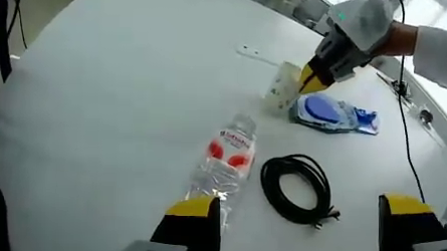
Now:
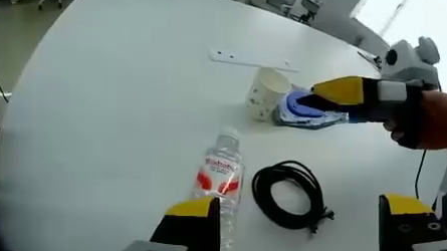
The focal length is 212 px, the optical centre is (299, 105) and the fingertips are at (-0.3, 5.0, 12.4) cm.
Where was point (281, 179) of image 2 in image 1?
[291, 172]
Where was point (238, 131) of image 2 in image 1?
[255, 118]
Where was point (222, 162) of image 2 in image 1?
[237, 136]
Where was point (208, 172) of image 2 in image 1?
[221, 142]
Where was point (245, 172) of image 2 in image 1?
[256, 156]
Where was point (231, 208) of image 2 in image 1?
[238, 185]
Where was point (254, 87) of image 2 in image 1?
[277, 78]
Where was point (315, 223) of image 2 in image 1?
[320, 220]
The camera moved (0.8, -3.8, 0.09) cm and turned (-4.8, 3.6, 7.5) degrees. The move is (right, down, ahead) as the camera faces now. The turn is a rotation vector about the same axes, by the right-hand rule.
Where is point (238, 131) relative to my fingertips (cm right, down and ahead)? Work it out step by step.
In image 1: (255, 118)
Lens distortion: small
With the camera's turn undone = (255, 118) rotated by (4.8, -3.6, -7.5) degrees = (242, 107)
Shift in y = 107 - 131 = -24 px
Pixels from centre = 107 - 105 = 2 px
Depth = (focal length · move down - pixels from centre · move ahead) / shift = (212 · (-3.8) - 2 · 0.09) / (-24) = (-805.6 - 0.18) / (-24) = -805.78 / (-24) = 33.6 cm
Right of the camera ≈ -10.0 cm
Down from the camera ≈ 4.2 cm
From the fingertips = (right, down, depth) - fingertips = (-10.0, 4.2, 33.6) - (-0.3, 5.0, 12.4) = (-9.7, -0.8, 21.2) cm
Would closing now pinch that exact spot? no
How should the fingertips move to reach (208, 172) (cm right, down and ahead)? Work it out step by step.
In image 1: (221, 142)
Lens distortion: too large to triangulate
Depth by eye ≈ 20.0 cm
Right of the camera ≈ -9.6 cm
Down from the camera ≈ 7.0 cm
From the fingertips = (right, down, depth) - fingertips = (-9.6, 7.0, 20.0) - (-0.3, 5.0, 12.4) = (-9.3, 2.0, 7.6) cm
Would closing now pinch that exact spot? no
